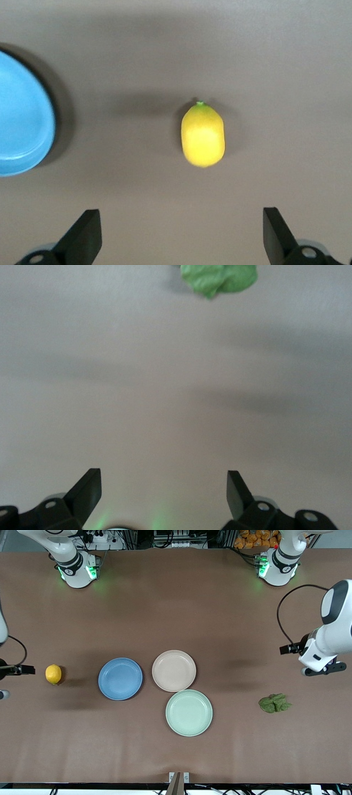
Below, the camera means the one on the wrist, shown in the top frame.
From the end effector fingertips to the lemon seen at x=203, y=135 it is 18.7 cm.
